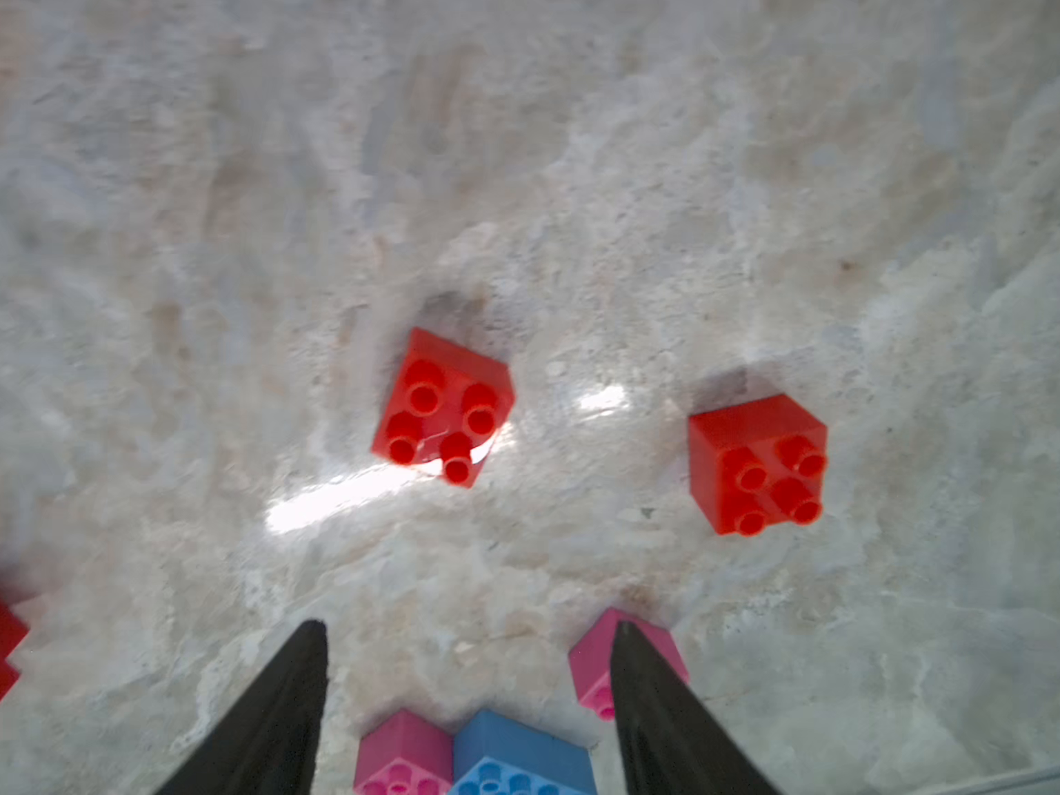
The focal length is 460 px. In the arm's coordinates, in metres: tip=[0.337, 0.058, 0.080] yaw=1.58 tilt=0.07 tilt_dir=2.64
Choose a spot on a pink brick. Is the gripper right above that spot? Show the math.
Pink brick: at (405, 753)
Where the gripper would land: (473, 474)
Error right in the image ≈ -0.028 m
Error up in the image ≈ -0.131 m
Image right, in the arm's axes = (cos(yaw), sin(yaw)) = (cos(1.58), sin(1.58)) = (-0.009, 1.000)
Image up, in the arm's axes = (-sin(yaw), cos(yaw)) = (-1.000, -0.009)
Move = error right * image right + error up * image up = -0.028 * (-0.009, 1.000) + (-0.131) * (-1.000, -0.009) = (0.131, -0.027) m
Target = tip + move = (0.337, 0.058) + (0.131, -0.027) = (0.468, 0.031) m
Length of the move = sqrt(0.131^2 + (-0.027)^2) = 0.134 m
Lined up (within 0.02 m)? 0.134 >= 0.02, so no
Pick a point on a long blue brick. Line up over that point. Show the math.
Long blue brick: at (512, 758)
Where the gripper would land: (473, 474)
Error right in the image ≈ 0.018 m
Error up in the image ≈ -0.139 m
Image right, in the arm's axes = (cos(yaw), sin(yaw)) = (cos(1.58), sin(1.58)) = (-0.009, 1.000)
Image up, in the arm's axes = (-sin(yaw), cos(yaw)) = (-1.000, -0.009)
Move = error right * image right + error up * image up = 0.018 * (-0.009, 1.000) + (-0.139) * (-1.000, -0.009) = (0.139, 0.019) m
Target = tip + move = (0.337, 0.058) + (0.139, 0.019) = (0.476, 0.077) m
Length of the move = sqrt(0.139^2 + 0.019^2) = 0.140 m
Lined up already (within 0.02 m)? 0.140 >= 0.02, so no
